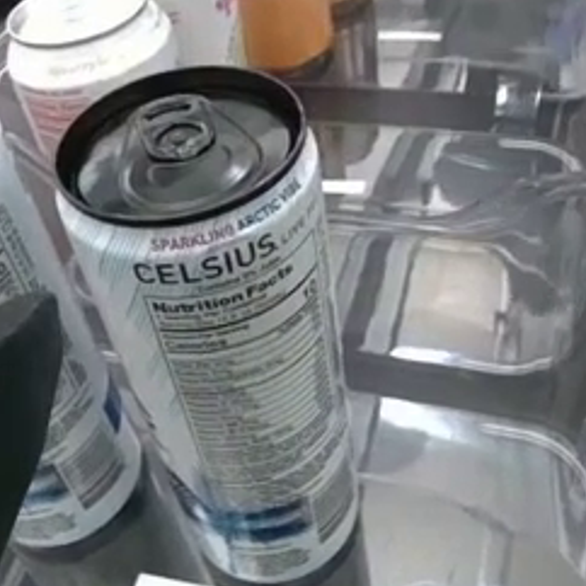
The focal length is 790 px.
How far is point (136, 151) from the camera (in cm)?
16.5
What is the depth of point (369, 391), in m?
0.29
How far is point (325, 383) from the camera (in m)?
0.20
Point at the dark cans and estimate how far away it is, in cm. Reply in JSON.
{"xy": [207, 313], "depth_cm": 16.0}
